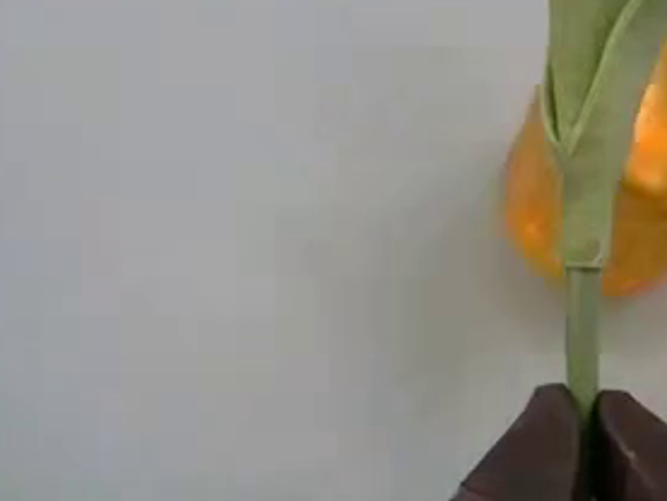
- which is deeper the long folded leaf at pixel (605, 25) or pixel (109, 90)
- pixel (109, 90)
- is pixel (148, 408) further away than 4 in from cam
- yes
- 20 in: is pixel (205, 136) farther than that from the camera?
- no
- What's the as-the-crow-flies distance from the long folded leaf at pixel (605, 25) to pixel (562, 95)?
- approx. 0.4 in
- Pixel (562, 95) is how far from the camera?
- approx. 3.7 in
